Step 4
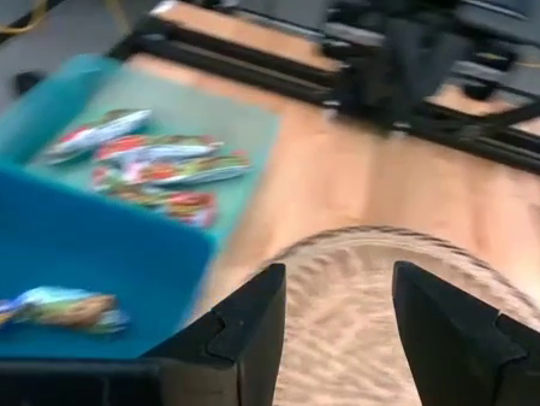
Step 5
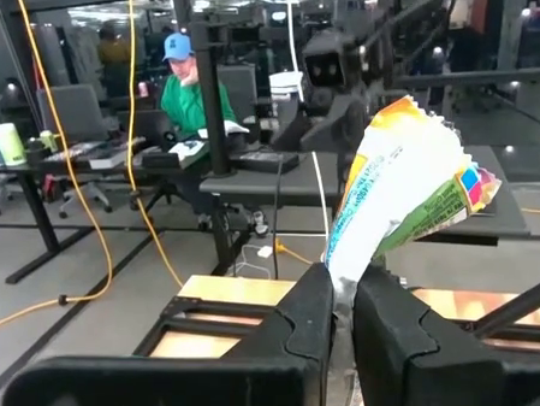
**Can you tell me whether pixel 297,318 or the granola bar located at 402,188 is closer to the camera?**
pixel 297,318

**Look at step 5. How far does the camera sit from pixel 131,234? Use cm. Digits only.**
311.5

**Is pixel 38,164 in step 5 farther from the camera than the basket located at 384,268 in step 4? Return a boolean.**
true

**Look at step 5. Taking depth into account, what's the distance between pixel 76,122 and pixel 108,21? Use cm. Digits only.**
100.2

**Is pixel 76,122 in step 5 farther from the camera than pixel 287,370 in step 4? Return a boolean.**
true

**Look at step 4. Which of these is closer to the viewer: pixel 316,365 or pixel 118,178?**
pixel 316,365

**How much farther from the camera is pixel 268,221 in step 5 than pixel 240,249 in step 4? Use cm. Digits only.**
258.1

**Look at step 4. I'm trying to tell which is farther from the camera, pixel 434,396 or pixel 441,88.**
pixel 441,88

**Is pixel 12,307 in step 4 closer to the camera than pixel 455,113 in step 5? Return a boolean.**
true

